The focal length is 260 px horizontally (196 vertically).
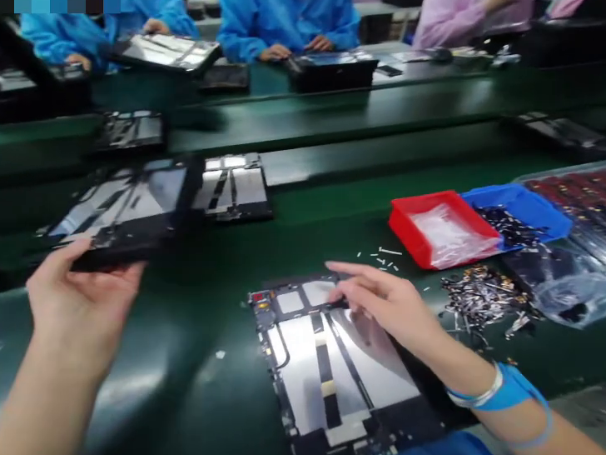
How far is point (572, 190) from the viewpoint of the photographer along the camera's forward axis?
1.486ft

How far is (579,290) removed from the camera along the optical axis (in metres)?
0.296

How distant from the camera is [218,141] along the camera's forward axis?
29.42 inches

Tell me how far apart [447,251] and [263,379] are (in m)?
0.306

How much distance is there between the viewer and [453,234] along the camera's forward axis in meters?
0.384

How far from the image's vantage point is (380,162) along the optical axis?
579mm

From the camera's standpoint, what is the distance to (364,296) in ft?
0.779

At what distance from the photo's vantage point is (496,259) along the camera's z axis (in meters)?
0.384

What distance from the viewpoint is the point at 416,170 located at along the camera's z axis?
20.76 inches

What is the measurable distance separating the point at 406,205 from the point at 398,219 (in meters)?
0.029

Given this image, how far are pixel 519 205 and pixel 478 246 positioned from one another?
176mm

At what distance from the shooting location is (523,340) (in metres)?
0.304

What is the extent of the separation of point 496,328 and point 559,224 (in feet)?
0.758

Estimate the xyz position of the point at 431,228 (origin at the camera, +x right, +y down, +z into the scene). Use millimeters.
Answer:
(205, 2, 407)

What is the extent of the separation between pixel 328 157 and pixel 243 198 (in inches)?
10.08

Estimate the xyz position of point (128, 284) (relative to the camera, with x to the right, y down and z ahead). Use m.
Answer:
(-0.174, 0.076, 0.256)

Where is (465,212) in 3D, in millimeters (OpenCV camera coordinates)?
(242, -29, 383)
